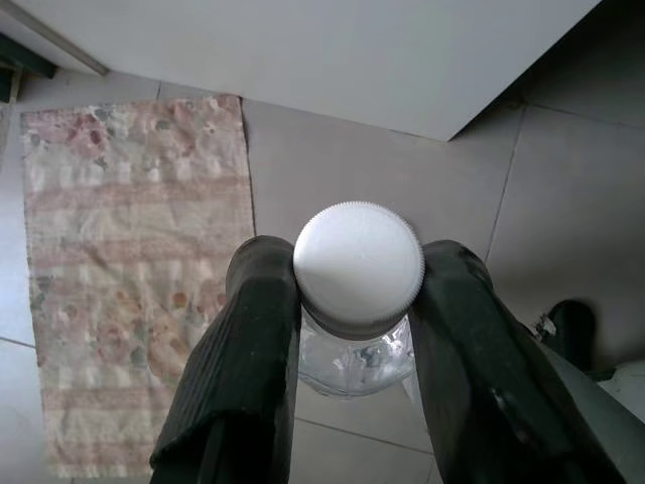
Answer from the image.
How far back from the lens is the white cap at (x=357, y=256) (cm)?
Its depth is about 7.9 cm.
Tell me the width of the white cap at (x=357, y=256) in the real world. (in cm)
It's about 2.5 cm across.
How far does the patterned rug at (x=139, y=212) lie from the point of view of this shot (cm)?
Roughly 67.7 cm.
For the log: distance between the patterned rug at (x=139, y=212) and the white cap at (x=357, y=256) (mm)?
Estimated: 678 mm.
